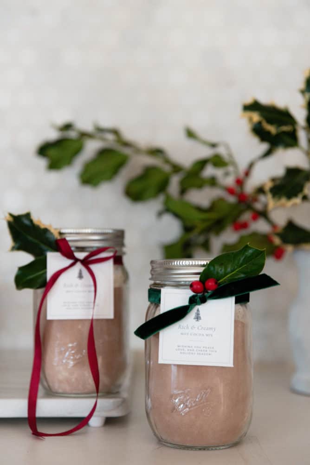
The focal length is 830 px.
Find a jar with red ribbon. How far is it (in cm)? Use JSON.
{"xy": [79, 311], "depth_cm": 64.9}
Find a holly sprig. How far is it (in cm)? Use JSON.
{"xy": [32, 246], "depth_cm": 66.3}
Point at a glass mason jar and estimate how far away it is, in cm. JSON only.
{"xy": [198, 387], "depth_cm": 57.8}
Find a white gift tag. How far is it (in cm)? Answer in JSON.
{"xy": [198, 331], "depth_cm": 58.3}
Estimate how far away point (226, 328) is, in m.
0.58
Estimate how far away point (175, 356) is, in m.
0.58
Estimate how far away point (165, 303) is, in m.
0.59
